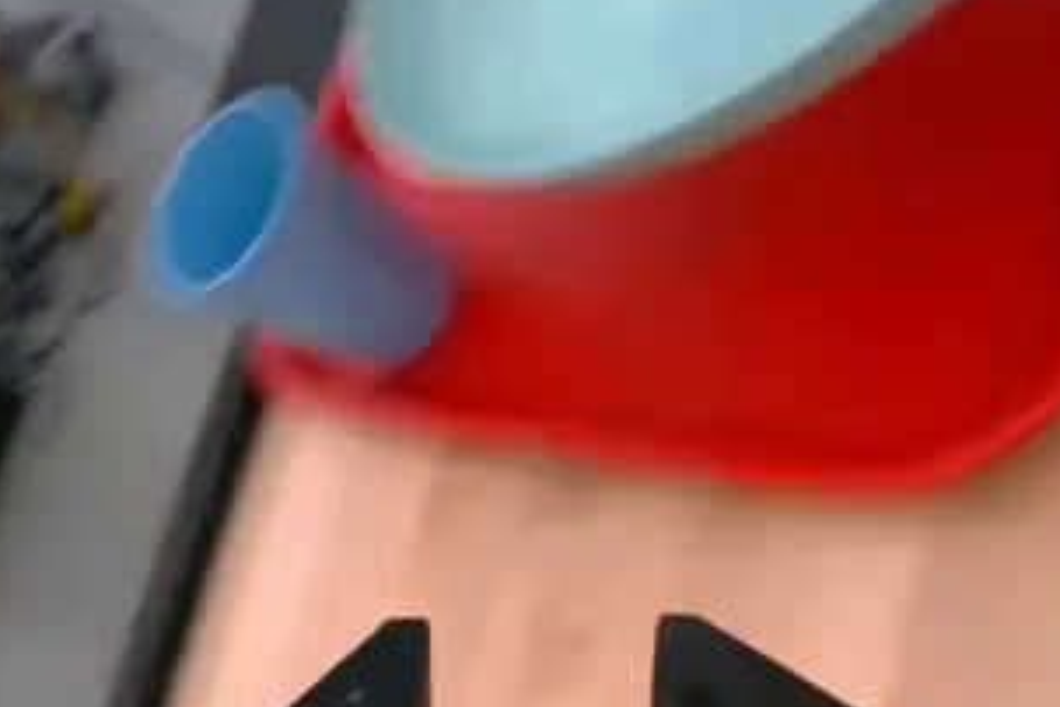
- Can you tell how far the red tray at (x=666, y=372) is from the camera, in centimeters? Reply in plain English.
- The depth of the red tray at (x=666, y=372) is 38.1 cm.
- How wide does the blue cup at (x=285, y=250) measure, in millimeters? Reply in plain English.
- The blue cup at (x=285, y=250) is roughly 68 mm across.
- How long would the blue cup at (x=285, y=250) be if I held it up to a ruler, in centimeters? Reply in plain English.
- Measured end to end, the blue cup at (x=285, y=250) is approximately 11.0 cm.
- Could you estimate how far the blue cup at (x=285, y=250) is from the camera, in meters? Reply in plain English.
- The blue cup at (x=285, y=250) appears at a camera distance of 0.378 m.
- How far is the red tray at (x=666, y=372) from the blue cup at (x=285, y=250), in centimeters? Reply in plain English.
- The vector from the red tray at (x=666, y=372) to the blue cup at (x=285, y=250) has a length of 13.4 cm.
